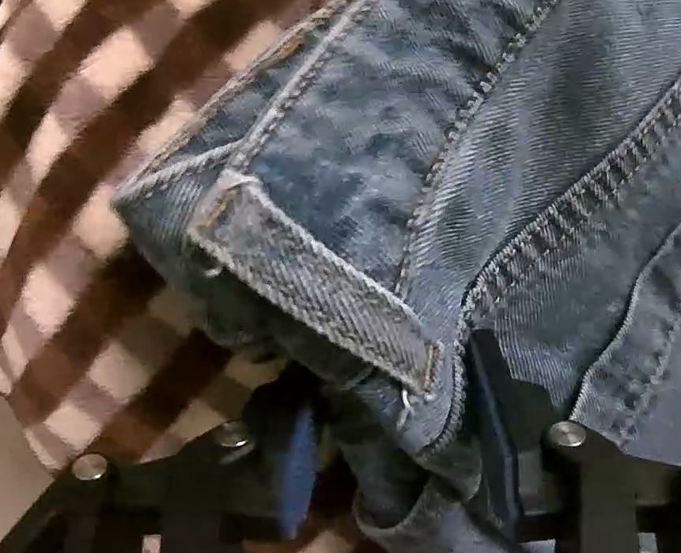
Ranking the spot at pixel (588, 138) and the spot at pixel (199, 498) by depth, the farther comes out as the spot at pixel (588, 138).
The depth of the blue denim jeans located at (550, 168) minus the depth of the spot at pixel (190, 476) comes out to 36mm.
The photo places the spot at pixel (481, 93) at a depth of 104mm.
The distance from the camera to the spot at pixel (608, 248) comes out to 115mm.
From the viewpoint of this photo, the spot at pixel (274, 519) is 70mm away.
As far as I can tell, the spot at pixel (584, 465) is 68mm from the camera.
